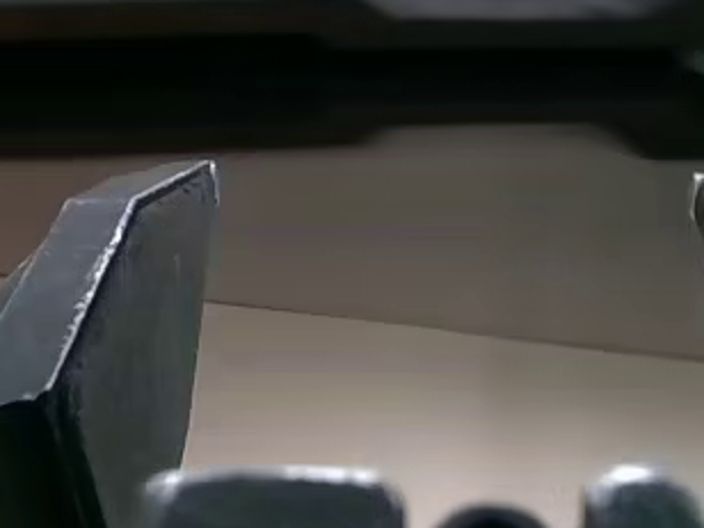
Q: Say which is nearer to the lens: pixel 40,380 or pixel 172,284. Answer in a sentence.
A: The closer one is pixel 40,380.
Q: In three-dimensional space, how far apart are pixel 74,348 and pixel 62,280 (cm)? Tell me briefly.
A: Looks like 0.8 cm.
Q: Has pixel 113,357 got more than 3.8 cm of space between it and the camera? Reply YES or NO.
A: YES.
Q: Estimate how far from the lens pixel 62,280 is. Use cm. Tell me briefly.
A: Roughly 7.1 cm.
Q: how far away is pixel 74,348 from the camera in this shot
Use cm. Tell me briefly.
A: About 6.6 cm from the camera.
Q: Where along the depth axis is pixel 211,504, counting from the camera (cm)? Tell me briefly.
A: Approximately 5.9 cm.
